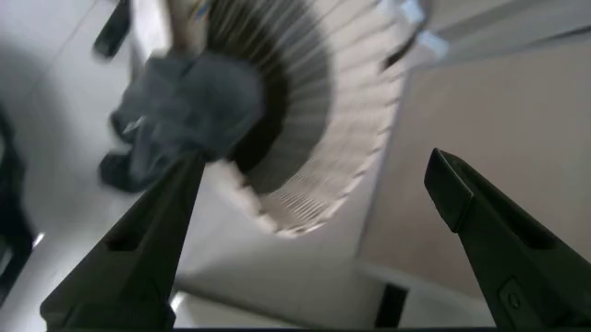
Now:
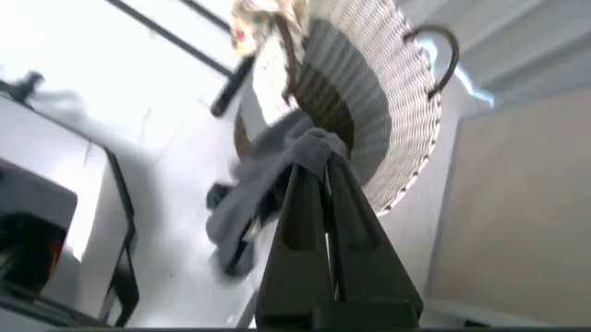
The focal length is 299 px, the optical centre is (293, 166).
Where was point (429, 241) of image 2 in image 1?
[364, 202]
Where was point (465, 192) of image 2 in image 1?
[405, 152]
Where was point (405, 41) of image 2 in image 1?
out of view
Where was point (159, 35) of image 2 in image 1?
out of view
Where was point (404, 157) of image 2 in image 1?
[347, 142]
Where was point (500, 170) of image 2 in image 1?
[443, 132]
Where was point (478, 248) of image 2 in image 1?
[411, 214]
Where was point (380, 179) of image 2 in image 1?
[317, 167]
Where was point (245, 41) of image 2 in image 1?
out of view
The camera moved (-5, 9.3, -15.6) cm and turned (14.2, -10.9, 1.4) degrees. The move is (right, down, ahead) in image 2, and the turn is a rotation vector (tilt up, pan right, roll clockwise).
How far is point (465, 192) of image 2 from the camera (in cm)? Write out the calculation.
Same point in image 1: (405, 152)
Lens distortion: small
Corrected for the turn = (405, 152) rotated by (-14.2, 10.9, -1.4) degrees = (480, 226)
Shift in y = 226 − 192 = 34 px
Pixels from centre = 226 − 166 = 60 px
Depth = (focal length × move down − pixels from centre × move ahead) / shift = (299 × 9.3 − 60 × (-15.6)) / 34 = (2780.7 − (-936)) / 34 = 3716.7 / 34 = 109.3 cm
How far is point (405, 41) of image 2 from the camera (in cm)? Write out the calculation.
Same point in image 1: out of view, so can't triangulate
Estimated depth ≈ 61.7 cm
